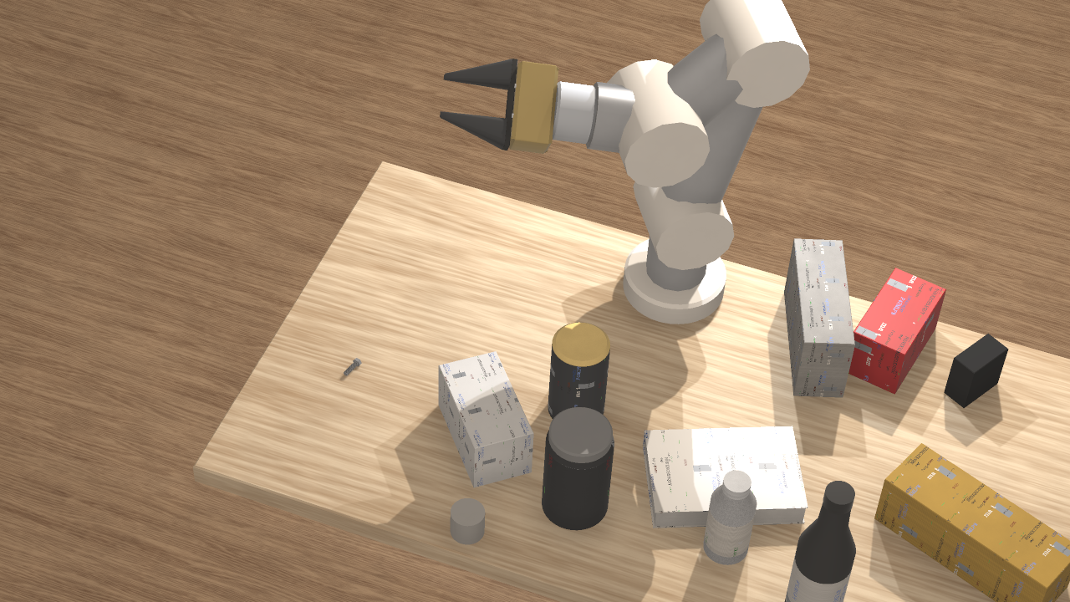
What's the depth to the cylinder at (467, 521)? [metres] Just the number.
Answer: 2.25
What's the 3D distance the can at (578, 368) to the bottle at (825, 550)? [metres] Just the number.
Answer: 0.37
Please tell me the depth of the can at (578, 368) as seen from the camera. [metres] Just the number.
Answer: 2.30
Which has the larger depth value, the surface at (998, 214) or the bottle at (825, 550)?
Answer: surface at (998, 214)
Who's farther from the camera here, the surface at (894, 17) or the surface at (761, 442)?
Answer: surface at (894, 17)
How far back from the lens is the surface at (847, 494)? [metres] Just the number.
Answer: 2.04
